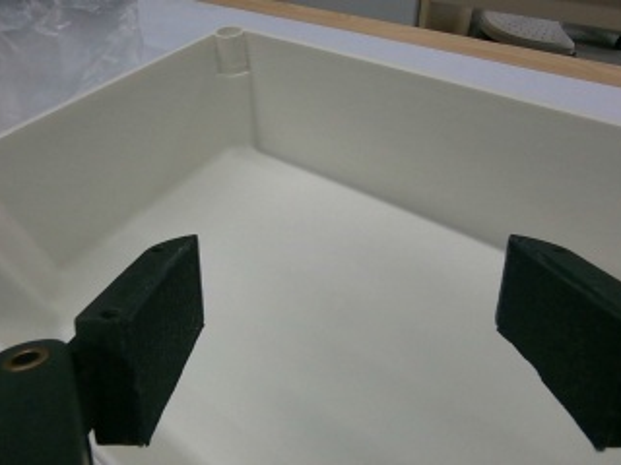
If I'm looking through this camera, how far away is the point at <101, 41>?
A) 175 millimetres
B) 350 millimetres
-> B
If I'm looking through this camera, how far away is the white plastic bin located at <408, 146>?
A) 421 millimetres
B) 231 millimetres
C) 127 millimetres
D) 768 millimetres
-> B
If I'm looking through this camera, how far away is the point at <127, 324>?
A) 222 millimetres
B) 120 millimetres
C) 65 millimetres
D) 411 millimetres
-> C
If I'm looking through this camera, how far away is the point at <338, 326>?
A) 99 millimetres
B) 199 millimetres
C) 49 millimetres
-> B
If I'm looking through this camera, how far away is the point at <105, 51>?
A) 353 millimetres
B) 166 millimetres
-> A
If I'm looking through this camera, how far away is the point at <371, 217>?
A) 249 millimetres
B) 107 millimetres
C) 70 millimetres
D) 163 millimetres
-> A
